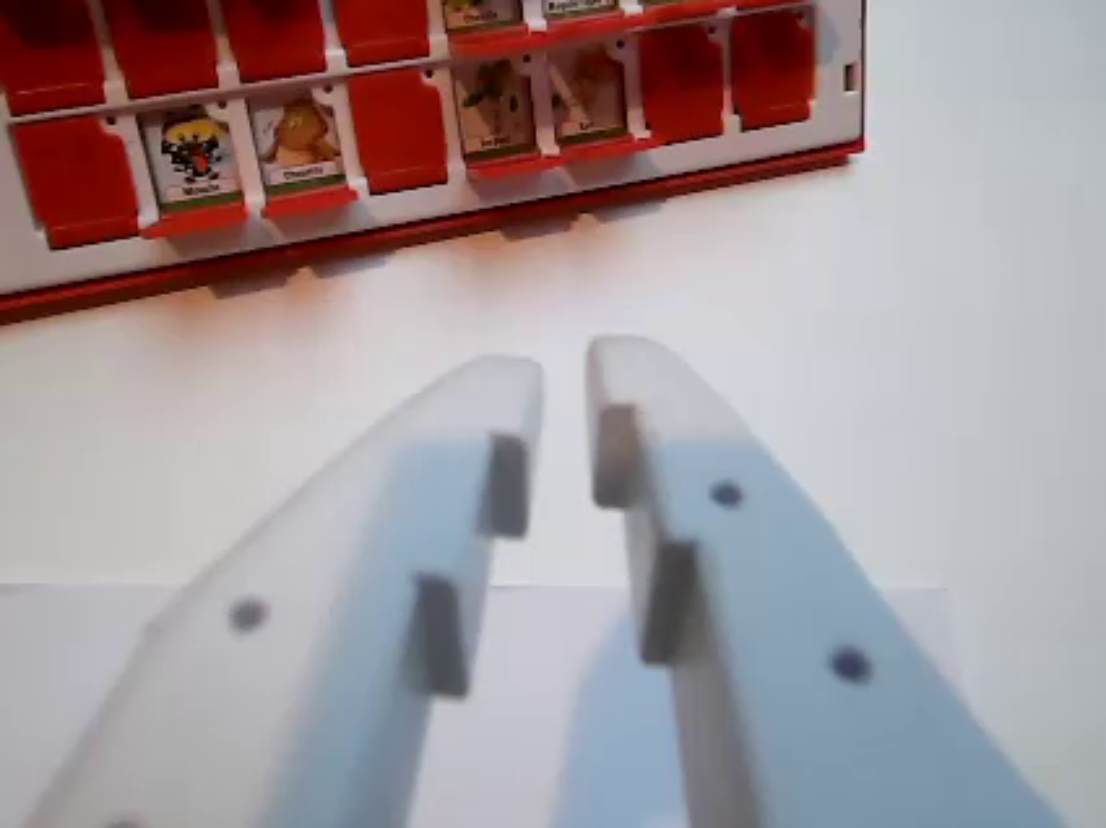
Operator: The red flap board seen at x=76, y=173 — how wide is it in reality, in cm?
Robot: around 2.8 cm
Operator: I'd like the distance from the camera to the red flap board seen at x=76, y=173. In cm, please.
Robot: around 26.1 cm
